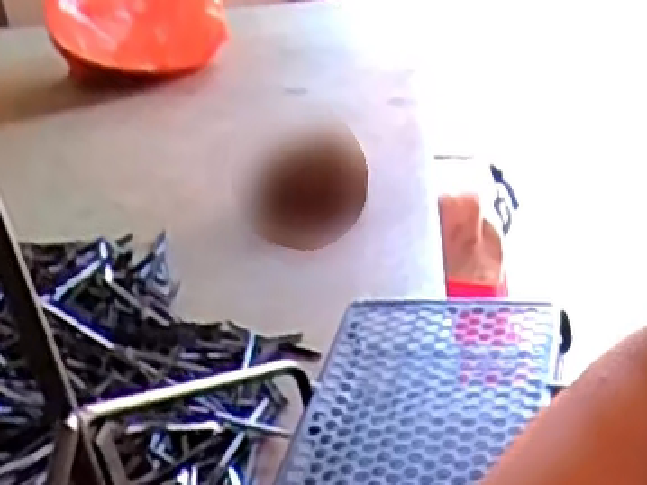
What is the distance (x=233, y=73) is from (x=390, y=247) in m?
0.416

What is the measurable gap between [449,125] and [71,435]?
31.88 inches

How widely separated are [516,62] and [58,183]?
48.3 cm

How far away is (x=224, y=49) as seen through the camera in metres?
1.235

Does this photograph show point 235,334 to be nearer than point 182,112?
Yes

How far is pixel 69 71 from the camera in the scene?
1215mm

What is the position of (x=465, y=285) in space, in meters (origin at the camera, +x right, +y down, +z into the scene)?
(0.169, 0.051, 1.245)

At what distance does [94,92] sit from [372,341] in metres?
0.682

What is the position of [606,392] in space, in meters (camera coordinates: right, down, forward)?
(0.091, 0.048, 0.338)

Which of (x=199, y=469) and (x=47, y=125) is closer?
(x=199, y=469)

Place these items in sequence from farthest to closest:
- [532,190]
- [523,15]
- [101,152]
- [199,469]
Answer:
[532,190], [101,152], [523,15], [199,469]

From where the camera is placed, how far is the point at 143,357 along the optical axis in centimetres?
72.7

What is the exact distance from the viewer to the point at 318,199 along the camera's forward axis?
0.962 meters

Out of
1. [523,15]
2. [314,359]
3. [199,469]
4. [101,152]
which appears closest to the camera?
[199,469]

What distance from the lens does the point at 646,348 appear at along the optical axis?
33.2 cm

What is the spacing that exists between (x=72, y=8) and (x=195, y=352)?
0.592 m

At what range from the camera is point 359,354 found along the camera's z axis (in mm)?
674

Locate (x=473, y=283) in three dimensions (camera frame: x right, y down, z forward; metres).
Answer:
(0.179, 0.050, 1.253)

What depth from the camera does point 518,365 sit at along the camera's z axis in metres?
0.677

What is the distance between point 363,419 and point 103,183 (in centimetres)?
51.4

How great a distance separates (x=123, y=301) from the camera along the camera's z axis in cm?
76.2

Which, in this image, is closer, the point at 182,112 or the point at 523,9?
the point at 523,9

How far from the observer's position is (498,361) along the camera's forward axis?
0.677 metres
